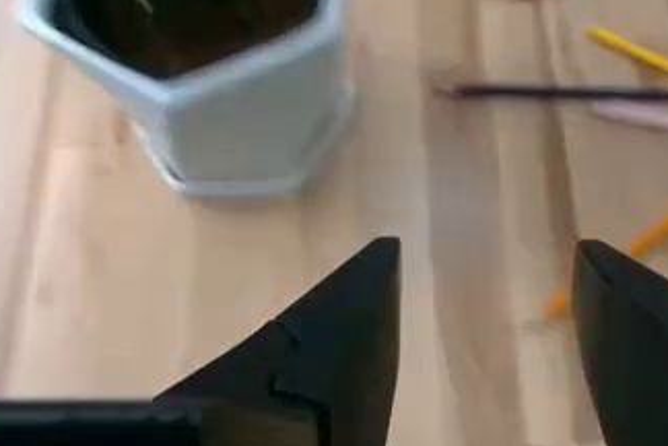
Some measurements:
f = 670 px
Hey, if the robot just pushed the gripper straight forward, would it end up more than 0.04m off from the yellow pencil near (605, 36)?
=> Yes
Please indicate whether the pink stick near (627, 112) is to the left or right of the robot's gripper in the image.
=> Right
In the image, to move the pink stick near (627, 112) to the yellow pencil near (605, 36), is the direction down or up?
=> Up
